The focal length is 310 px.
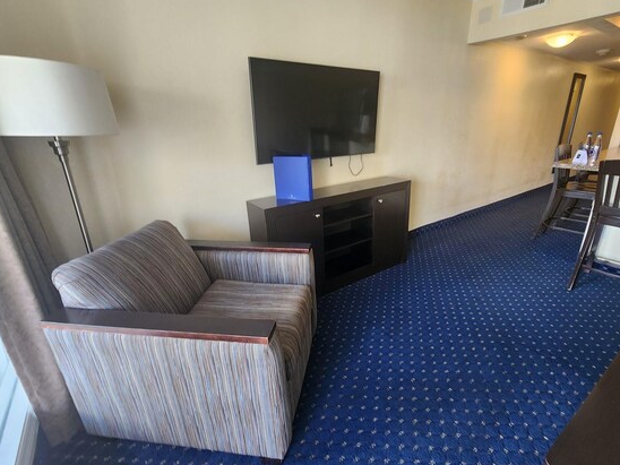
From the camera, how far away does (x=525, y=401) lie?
1442 mm

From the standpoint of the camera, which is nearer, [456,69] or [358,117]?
[358,117]

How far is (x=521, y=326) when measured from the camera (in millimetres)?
1957

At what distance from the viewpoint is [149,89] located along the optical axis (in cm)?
181

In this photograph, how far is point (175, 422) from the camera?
4.00 feet

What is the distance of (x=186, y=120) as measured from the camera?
1945 mm

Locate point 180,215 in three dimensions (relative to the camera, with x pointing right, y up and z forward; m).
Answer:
(-0.84, 0.11, 2.07)

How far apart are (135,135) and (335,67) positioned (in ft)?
4.79

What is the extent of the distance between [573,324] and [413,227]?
177cm

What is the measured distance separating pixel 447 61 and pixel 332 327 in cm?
289

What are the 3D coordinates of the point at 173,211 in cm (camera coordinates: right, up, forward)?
(-87, 14, 204)

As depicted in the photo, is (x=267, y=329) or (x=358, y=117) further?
(x=358, y=117)

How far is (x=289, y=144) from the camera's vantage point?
2263mm

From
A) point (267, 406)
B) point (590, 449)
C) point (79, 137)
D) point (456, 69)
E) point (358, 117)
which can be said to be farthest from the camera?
point (456, 69)

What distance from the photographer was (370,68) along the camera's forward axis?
2.63 metres

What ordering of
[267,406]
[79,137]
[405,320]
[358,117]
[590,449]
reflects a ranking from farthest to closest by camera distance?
[358,117]
[405,320]
[79,137]
[267,406]
[590,449]

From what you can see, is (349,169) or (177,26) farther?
(349,169)

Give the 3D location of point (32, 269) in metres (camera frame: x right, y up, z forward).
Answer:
(-1.14, -0.16, 1.32)

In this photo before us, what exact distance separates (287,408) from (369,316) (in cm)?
109

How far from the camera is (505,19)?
2886 millimetres

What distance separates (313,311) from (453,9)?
320 cm

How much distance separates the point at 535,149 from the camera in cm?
485

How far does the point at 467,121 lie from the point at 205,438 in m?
3.87
